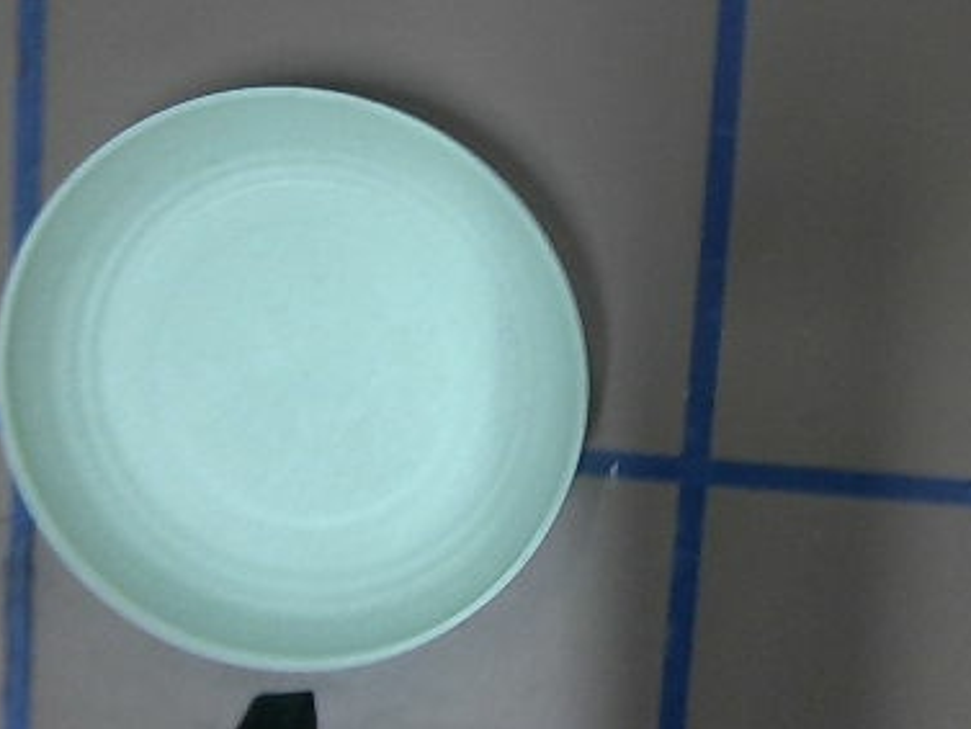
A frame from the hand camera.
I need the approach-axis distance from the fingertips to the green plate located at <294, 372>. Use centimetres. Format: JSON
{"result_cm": 30.5}

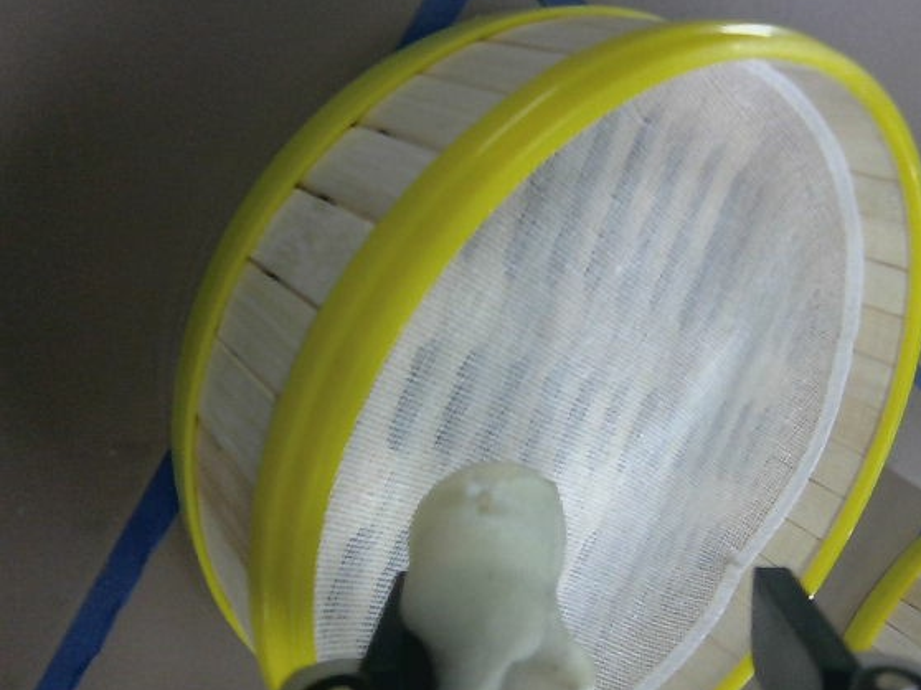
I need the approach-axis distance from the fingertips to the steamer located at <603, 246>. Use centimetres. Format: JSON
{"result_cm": 4.9}

